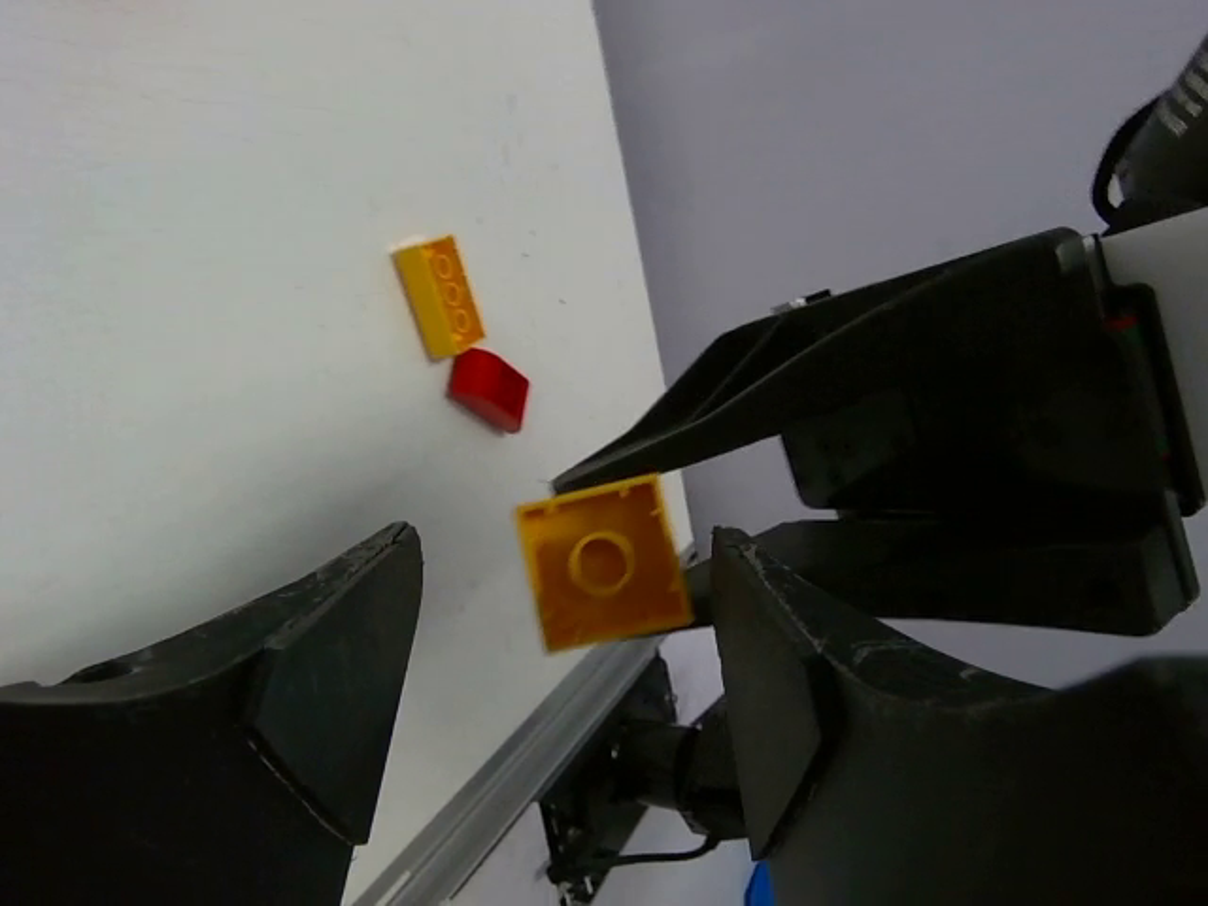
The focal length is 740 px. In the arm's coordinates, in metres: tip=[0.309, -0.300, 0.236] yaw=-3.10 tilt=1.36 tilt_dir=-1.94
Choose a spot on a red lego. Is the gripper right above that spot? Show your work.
Red lego: pixel (484, 382)
Going straight down, the gripper lands at: (21, 577)
Gap right in the image ≈ 0.212 m
Gap up in the image ≈ 0.129 m
Image right, in the arm's axes = (cos(yaw), sin(yaw)) = (cos(-3.10), sin(-3.10)) = (-0.999, -0.042)
Image up, in the arm's axes = (-sin(yaw), cos(yaw)) = (0.042, -0.999)
Move = gap right × image right + gap up × image up = 0.212 × (-0.999, -0.042) + 0.129 × (0.042, -0.999) = (-0.206, -0.138) m
New position = tip + move = (0.309, -0.300) + (-0.206, -0.138) = (0.103, -0.438) m
Distance to move = √((-0.206)² + (-0.138)²) = 0.248 m
Lined up (within 0.02 m)? 0.248 ≥ 0.02, so no
